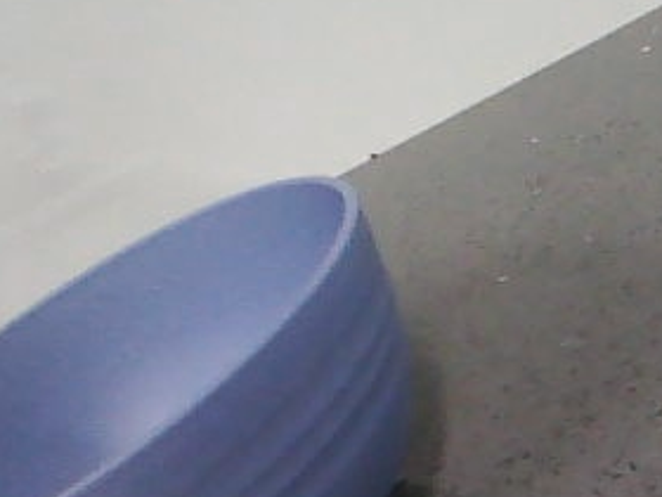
- Tell me the distance between the camera and the periwinkle ribbed bowl @ (105, 472).
- ~20.0 centimeters.
- How far is the surface at (39, 349) from the periwinkle ribbed bowl @ (105, 472)?
- ~14.2 centimeters.
- Okay, the surface at (209, 157) versus the surface at (114, 327): which one's closer to the camera?
- The surface at (114, 327).
- Find the distance between the surface at (282, 223) and the surface at (261, 147).
- ~28.6 centimeters.
- How far away does the surface at (384, 79) sit from the point where this was shot?
- ~57.3 centimeters.
